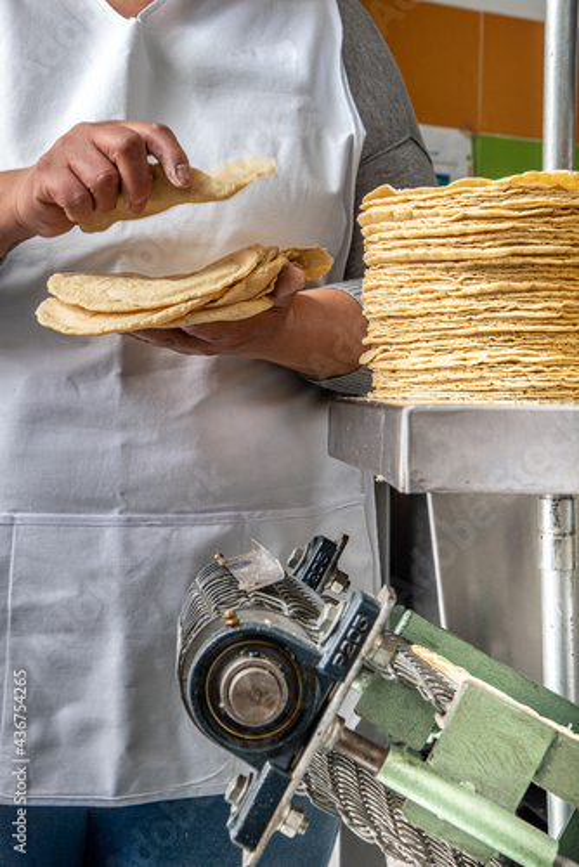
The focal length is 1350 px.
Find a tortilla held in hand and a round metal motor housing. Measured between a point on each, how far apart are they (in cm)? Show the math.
Tortilla held in hand: pixel (175, 293), depth ≈ 79.0 cm
Round metal motor housing: pixel (250, 684), depth ≈ 67.4 cm
Offset across the image ≈ 21.2 cm
Depth offset = 79.0 - 67.4 = 11.6 cm
Distance = √(offset across the image² + depth offset²) = √(21.2² + 11.6²) = 24.2 cm
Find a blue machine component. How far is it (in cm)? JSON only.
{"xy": [266, 668], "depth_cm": 67.2}
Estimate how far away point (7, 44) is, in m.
0.955
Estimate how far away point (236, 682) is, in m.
0.673
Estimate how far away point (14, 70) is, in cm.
94.7
